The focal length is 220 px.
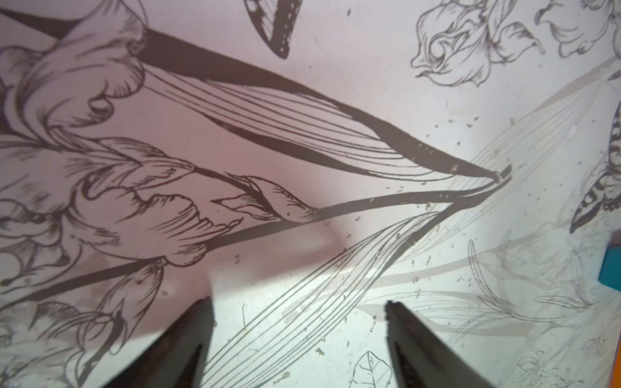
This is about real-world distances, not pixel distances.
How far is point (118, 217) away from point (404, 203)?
0.127 metres

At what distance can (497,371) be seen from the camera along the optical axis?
0.164m

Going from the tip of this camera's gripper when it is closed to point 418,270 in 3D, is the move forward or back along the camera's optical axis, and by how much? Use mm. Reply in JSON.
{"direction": "forward", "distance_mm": 30}

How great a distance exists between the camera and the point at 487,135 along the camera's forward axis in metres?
0.121

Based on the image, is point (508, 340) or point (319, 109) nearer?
point (319, 109)

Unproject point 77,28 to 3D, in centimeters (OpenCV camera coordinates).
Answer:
(-7.3, -4.9, 6.9)

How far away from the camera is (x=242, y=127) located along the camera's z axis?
0.087 metres

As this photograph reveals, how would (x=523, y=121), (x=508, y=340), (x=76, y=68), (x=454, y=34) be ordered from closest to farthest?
1. (x=76, y=68)
2. (x=454, y=34)
3. (x=523, y=121)
4. (x=508, y=340)

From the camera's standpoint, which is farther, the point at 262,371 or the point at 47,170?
the point at 262,371

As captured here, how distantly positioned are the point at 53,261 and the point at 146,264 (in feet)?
0.097

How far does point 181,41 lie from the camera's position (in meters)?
0.077

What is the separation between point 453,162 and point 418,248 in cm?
4.8

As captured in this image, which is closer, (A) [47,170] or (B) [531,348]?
(A) [47,170]

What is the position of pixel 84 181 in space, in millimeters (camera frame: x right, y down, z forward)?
(-78, -3, 77)

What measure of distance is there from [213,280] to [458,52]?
15.4 cm

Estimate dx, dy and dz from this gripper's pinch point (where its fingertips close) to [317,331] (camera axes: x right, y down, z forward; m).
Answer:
(0.007, 0.020, 0.020)

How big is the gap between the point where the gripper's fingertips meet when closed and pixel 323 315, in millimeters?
24

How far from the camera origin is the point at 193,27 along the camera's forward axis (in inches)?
3.05

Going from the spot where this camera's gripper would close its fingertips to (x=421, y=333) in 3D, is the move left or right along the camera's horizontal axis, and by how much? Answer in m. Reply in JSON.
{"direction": "right", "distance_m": 0.043}

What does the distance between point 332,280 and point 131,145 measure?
0.102 meters

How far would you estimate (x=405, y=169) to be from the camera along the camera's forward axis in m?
0.111

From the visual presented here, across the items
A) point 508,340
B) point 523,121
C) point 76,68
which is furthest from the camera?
point 508,340

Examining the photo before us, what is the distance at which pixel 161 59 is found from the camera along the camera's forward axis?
7.7 cm

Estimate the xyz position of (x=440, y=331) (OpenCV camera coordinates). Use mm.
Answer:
(88, 86, 140)

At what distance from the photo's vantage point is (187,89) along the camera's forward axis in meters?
0.080

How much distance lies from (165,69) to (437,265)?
0.161m

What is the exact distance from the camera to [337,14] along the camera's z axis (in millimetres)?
89
